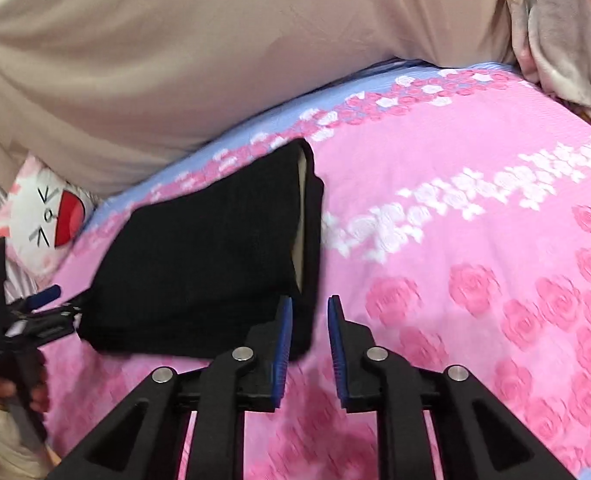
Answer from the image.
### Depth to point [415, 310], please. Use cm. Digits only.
13.9

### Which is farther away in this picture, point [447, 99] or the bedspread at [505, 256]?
point [447, 99]

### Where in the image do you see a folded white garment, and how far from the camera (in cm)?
Not in this picture.

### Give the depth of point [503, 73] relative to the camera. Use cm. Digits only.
27.9

